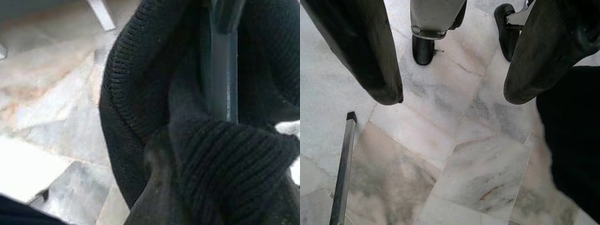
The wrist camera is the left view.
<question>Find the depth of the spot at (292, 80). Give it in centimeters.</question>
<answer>Roughly 9.2cm from the viewpoint.</answer>
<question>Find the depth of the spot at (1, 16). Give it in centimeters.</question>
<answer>Roughly 94.4cm from the viewpoint.</answer>
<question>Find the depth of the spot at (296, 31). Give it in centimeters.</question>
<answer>Roughly 8.7cm from the viewpoint.</answer>
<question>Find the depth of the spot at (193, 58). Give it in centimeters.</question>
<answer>Roughly 9.9cm from the viewpoint.</answer>
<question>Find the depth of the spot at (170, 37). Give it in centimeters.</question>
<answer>Roughly 9.5cm from the viewpoint.</answer>
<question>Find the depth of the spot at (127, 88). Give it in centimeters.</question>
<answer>Roughly 10.6cm from the viewpoint.</answer>
